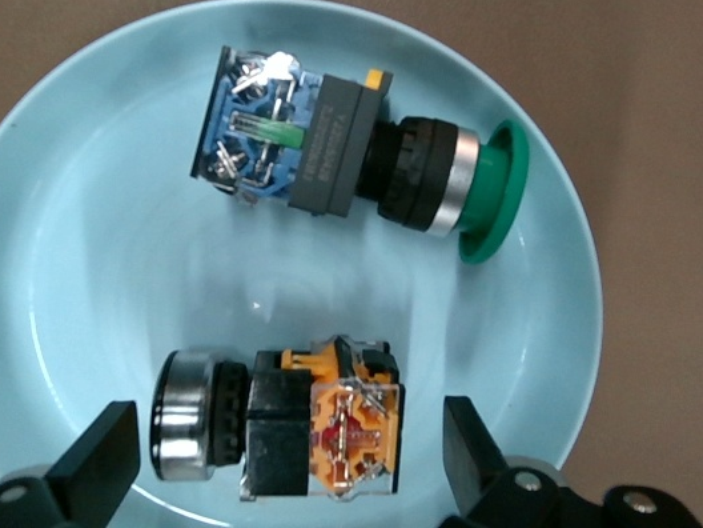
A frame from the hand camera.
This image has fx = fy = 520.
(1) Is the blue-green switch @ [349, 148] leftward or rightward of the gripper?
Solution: My answer: right.
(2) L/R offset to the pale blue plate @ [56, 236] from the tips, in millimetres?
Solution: Estimate: 72 millimetres left.
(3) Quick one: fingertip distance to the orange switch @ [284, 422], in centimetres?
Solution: 2.9 centimetres away.
